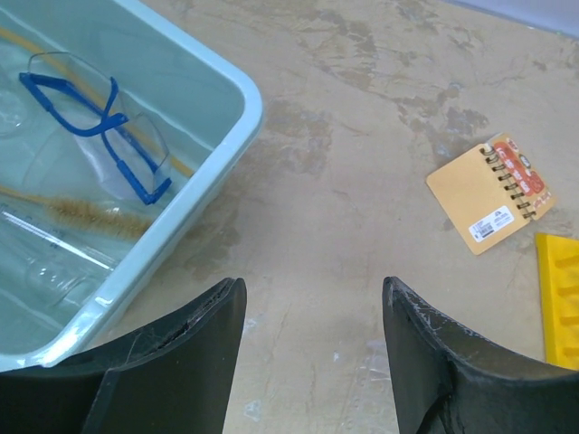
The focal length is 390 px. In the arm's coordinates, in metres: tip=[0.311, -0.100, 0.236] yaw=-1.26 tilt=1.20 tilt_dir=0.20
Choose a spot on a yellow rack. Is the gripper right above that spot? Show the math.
Yellow rack: at (576, 318)
Where the gripper would land: (257, 330)
Gap right in the picture: about 0.329 m
Gap up in the picture: about 0.016 m
Picture right, in the arm's axes = (cos(yaw), sin(yaw)) = (cos(-1.26), sin(-1.26)) = (0.306, -0.952)
Picture up, in the arm's axes = (-sin(yaw), cos(yaw)) = (0.952, 0.306)
Move = gap right * picture right + gap up * picture up = 0.329 * (0.306, -0.952) + 0.016 * (0.952, 0.306) = (0.116, -0.308) m
Target = tip + move = (0.311, -0.100) + (0.116, -0.308) = (0.427, -0.408) m
Length of the move = sqrt(0.116^2 + (-0.308)^2) = 0.329 m
Lined up (within 0.02 m)? 0.329 >= 0.02, so no
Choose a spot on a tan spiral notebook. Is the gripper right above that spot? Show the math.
Tan spiral notebook: at (488, 187)
Where the gripper would land: (257, 330)
Gap right in the picture: about 0.243 m
Gap up in the picture: about 0.158 m
Picture right, in the arm's axes = (cos(yaw), sin(yaw)) = (cos(-1.26), sin(-1.26)) = (0.306, -0.952)
Picture up, in the arm's axes = (-sin(yaw), cos(yaw)) = (0.952, 0.306)
Move = gap right * picture right + gap up * picture up = 0.243 * (0.306, -0.952) + 0.158 * (0.952, 0.306) = (0.225, -0.183) m
Target = tip + move = (0.311, -0.100) + (0.225, -0.183) = (0.536, -0.283) m
Length of the move = sqrt(0.225^2 + (-0.183)^2) = 0.290 m
Lined up (within 0.02 m)? 0.290 >= 0.02, so no
